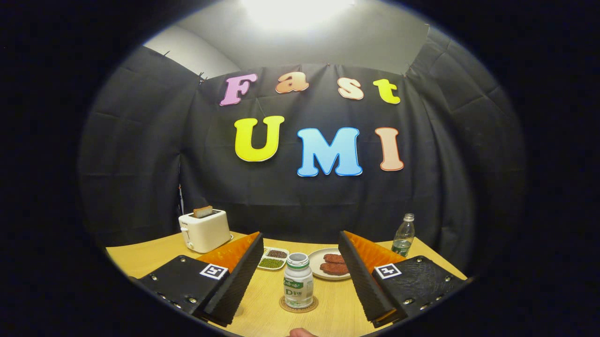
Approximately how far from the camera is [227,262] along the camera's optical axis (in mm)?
79

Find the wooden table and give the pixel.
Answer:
[337,309]

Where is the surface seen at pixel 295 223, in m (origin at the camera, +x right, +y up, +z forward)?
(-0.035, -0.287, 0.740)

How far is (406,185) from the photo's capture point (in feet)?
2.31

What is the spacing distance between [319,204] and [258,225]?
0.35m

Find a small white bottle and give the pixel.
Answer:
(299,285)

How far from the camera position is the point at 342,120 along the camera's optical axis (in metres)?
0.76

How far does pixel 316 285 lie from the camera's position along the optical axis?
294mm

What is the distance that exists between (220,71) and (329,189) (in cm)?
169.1

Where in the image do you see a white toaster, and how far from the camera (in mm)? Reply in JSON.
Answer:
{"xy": [205, 230], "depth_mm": 431}

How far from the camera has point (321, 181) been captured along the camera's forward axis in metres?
0.75

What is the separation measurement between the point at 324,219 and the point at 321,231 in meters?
0.08

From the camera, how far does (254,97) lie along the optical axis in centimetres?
80.7

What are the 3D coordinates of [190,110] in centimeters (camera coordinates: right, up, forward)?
(-82.0, 54.1, 80.6)

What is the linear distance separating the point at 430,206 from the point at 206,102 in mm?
1644

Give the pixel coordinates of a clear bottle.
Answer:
(404, 235)

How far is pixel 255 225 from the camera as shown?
2.473 ft

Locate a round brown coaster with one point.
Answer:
(299, 308)

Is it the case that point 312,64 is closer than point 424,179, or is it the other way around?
point 424,179

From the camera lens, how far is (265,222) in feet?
2.46

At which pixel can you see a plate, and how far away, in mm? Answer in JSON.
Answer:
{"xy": [319, 254], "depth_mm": 475}
